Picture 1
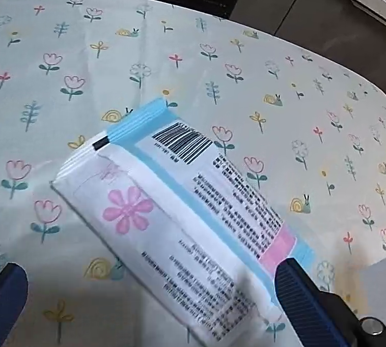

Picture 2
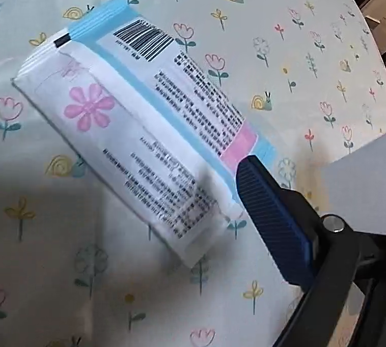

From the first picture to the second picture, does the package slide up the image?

Yes

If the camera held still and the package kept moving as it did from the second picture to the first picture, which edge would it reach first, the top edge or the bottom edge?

The bottom edge

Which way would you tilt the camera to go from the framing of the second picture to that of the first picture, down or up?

Up

